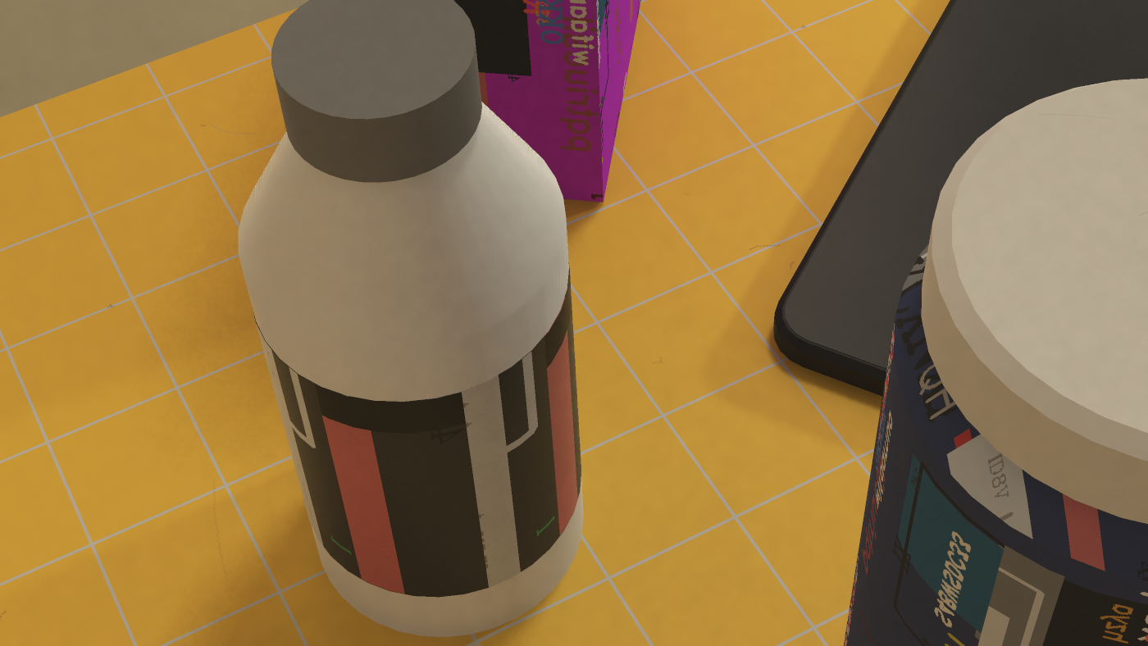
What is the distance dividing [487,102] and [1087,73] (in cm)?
14.2

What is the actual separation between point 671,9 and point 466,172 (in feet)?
0.643

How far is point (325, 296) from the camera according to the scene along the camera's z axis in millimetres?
281

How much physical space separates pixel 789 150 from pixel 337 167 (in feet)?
0.594

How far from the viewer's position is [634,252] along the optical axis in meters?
0.410

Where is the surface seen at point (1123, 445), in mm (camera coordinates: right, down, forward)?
(57, 13, 191)

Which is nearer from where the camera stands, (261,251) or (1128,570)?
(1128,570)

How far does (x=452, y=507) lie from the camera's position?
316 millimetres

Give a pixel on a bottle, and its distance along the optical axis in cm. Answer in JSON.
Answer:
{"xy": [416, 320], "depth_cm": 28.0}

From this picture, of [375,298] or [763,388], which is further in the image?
[763,388]

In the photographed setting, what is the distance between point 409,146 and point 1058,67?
0.217 meters

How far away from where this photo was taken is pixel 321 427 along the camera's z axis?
0.305 m

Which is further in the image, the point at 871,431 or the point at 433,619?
the point at 871,431

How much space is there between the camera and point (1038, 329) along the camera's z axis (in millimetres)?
199

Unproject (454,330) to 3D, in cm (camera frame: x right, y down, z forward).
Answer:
(-1.8, 0.1, 28.2)

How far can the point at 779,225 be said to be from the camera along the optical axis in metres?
0.413

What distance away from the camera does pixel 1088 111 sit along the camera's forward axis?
0.220 meters

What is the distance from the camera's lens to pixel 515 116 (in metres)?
0.401
